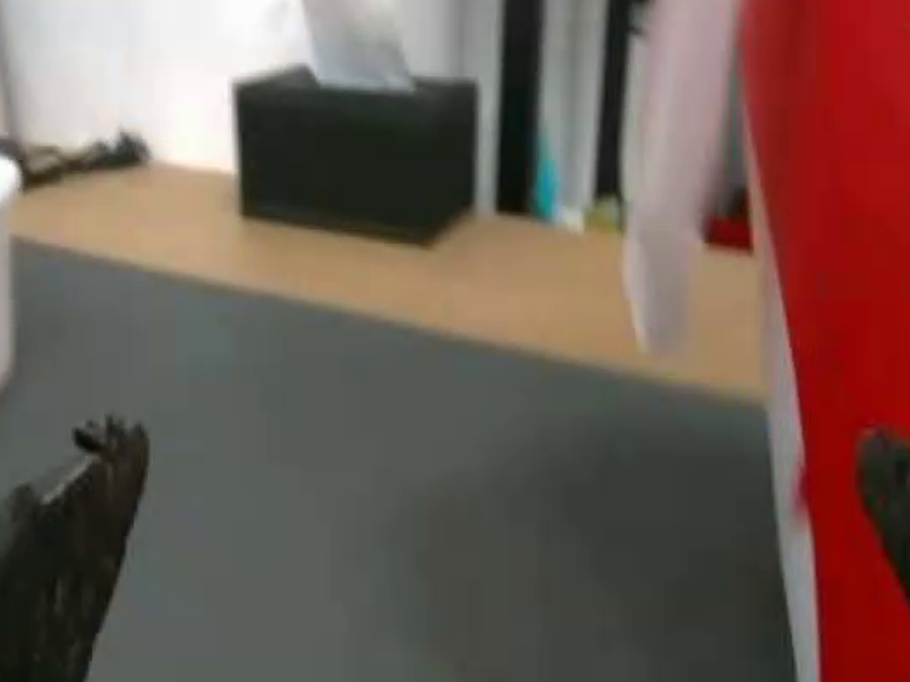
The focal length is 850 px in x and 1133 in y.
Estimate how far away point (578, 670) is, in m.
0.38
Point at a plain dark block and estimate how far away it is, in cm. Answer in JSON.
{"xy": [366, 162], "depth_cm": 75.3}
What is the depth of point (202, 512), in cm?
45.8
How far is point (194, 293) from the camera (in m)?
0.68
